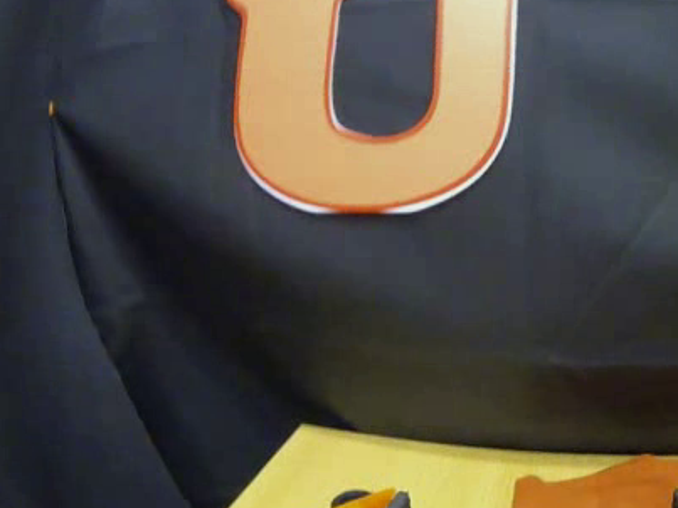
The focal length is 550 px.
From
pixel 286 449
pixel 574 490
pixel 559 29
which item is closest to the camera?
pixel 559 29

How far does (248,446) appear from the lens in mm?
534

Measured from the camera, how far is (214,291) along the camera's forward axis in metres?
0.452

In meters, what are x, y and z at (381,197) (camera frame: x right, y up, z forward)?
(0.025, 0.039, 0.335)

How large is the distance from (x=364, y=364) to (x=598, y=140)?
26.3cm

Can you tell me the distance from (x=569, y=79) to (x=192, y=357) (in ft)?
1.382

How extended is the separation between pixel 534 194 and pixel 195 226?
0.257 metres

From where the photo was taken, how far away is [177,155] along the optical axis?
1.268 ft

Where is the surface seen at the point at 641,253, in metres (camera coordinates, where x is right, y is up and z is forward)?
(0.178, 0.002, 0.282)

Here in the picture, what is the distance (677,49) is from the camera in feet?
0.757

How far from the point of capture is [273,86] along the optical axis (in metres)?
0.343

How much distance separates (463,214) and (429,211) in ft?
0.070

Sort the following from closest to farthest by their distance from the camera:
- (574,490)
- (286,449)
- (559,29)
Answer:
(559,29)
(574,490)
(286,449)

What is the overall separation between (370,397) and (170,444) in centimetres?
27.3

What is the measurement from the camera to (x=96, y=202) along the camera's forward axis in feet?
1.492

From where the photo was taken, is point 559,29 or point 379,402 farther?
point 379,402

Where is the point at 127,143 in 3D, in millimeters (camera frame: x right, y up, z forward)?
(-175, 95, 397)

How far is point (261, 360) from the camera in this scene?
1.545 feet

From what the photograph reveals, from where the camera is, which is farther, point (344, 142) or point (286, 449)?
point (286, 449)

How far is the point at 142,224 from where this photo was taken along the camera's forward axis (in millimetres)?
443

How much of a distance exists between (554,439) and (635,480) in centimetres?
7.7

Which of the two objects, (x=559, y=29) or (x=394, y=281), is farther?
(x=394, y=281)

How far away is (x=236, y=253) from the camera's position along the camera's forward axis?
41.5 centimetres
